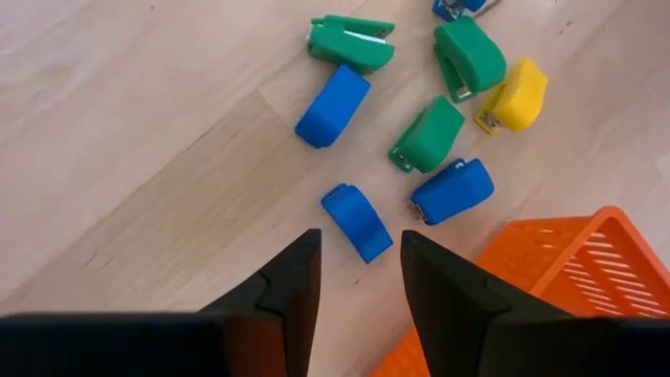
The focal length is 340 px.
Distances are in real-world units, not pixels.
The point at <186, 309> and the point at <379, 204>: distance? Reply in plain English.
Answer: A string stretched from the point at <186, 309> to the point at <379, 204> would measure 4.3 in.
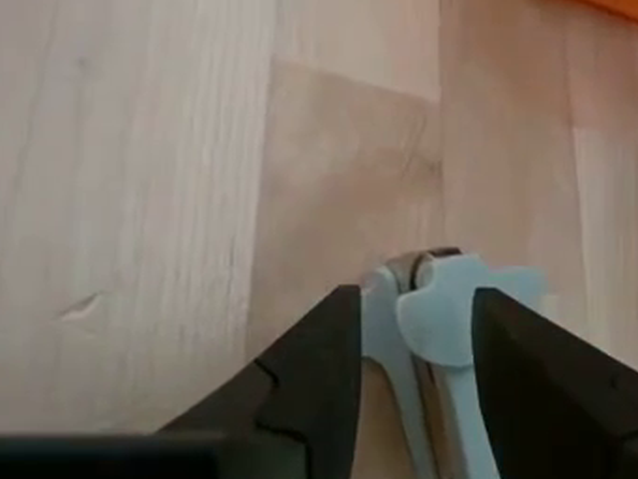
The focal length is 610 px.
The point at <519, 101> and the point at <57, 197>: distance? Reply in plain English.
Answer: A string stretched from the point at <519, 101> to the point at <57, 197> would measure 4.9 in.
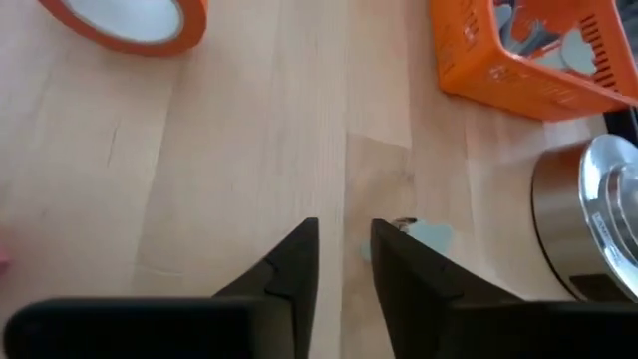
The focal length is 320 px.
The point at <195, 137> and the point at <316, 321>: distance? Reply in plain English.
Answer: A string stretched from the point at <195, 137> to the point at <316, 321> would measure 4.1 in.
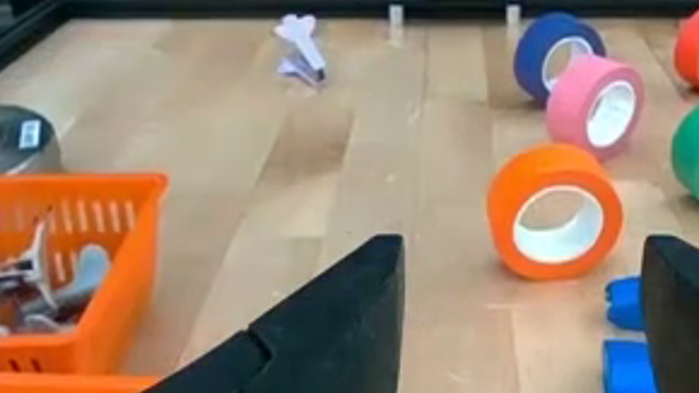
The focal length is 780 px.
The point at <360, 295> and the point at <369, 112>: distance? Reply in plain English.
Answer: A string stretched from the point at <360, 295> to the point at <369, 112> would measure 18.7 in.
